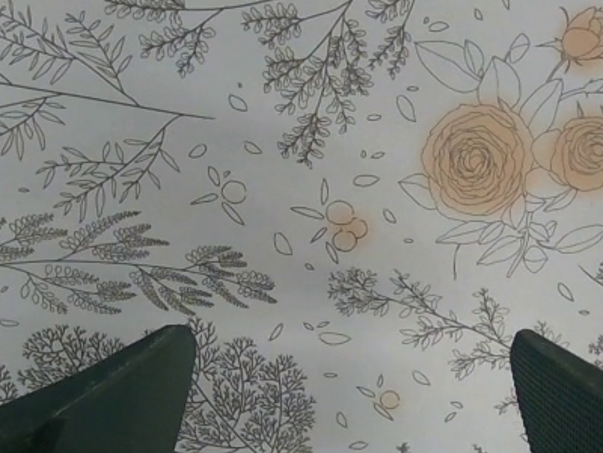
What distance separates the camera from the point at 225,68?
20.0cm

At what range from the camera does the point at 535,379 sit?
122 millimetres

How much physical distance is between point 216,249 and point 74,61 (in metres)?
0.075

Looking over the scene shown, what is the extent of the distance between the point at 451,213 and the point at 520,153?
3.2 cm

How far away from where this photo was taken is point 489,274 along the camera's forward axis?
20.9 centimetres

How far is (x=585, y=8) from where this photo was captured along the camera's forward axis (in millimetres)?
198

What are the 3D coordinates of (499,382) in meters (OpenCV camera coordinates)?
(0.075, 0.059, 0.214)

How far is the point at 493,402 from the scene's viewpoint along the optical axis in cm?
21.5

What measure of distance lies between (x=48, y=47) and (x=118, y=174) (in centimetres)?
4.4

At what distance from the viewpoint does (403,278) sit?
20.9cm

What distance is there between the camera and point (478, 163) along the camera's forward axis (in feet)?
0.669

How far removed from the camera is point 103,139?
0.203 meters

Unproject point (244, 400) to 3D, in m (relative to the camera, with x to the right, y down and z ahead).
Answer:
(-0.020, 0.063, 0.214)

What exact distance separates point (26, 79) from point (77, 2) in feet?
0.097

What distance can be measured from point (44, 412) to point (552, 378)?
91 mm

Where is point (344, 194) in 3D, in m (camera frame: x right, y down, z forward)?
(0.015, -0.011, 0.205)

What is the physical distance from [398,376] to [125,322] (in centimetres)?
9.9

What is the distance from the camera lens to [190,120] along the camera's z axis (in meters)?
0.202
